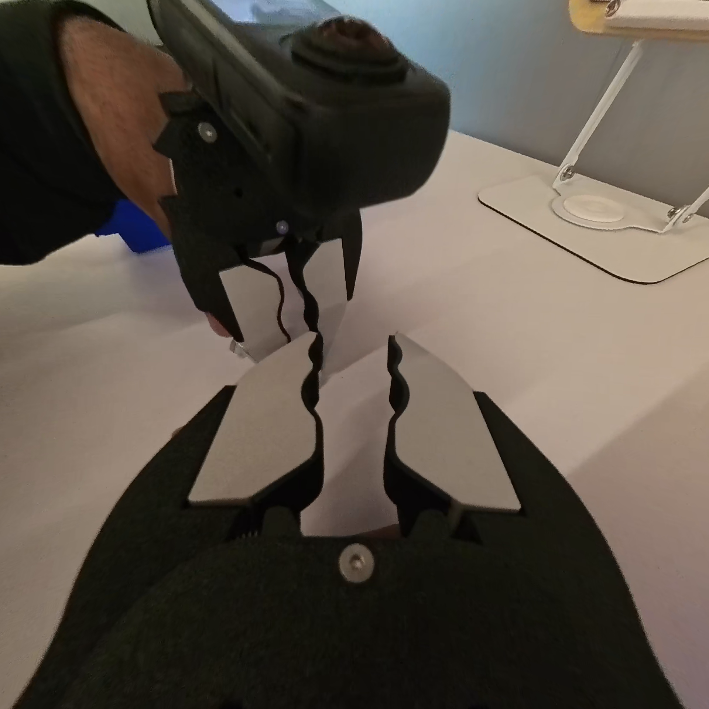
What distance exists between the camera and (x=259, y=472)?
0.066 m

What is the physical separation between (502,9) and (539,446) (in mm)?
625

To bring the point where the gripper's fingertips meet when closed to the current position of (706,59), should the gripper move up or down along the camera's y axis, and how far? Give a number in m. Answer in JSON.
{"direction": "up", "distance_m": 0.292}

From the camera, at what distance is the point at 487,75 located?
48.8 centimetres

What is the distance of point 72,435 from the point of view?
18.5cm

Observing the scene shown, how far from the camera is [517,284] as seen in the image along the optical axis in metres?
0.272

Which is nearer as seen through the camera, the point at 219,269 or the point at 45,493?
the point at 219,269

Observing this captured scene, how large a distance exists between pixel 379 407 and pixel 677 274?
315 millimetres

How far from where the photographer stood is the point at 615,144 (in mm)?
389

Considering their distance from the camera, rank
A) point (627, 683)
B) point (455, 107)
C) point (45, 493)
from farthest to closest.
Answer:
point (455, 107) > point (45, 493) > point (627, 683)

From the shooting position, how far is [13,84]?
0.420 ft

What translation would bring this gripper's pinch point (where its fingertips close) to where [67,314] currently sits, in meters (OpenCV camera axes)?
(-0.246, -0.024, 0.113)

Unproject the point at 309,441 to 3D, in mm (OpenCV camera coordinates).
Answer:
(-11, 22, 74)

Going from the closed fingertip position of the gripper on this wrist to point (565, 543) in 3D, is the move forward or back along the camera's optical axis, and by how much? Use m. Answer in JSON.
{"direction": "back", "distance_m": 0.088}

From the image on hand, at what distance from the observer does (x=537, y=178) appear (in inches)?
16.10

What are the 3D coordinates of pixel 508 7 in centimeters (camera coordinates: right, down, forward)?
(22.2, -50.0, 42.9)

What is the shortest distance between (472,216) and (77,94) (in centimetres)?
34.8

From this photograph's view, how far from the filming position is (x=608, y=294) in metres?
0.261

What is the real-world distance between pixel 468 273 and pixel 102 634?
0.306m

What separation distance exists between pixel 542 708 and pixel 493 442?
4.5cm

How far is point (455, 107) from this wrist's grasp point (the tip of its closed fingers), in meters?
0.638

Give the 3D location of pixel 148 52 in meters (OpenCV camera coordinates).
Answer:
(-0.091, -0.133, 0.131)

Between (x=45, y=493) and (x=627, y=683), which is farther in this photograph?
(x=45, y=493)

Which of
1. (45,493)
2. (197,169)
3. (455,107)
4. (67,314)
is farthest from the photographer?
(455,107)

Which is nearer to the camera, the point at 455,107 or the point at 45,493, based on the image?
the point at 45,493

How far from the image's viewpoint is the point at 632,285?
0.268 m

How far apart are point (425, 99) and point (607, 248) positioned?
13.47 inches
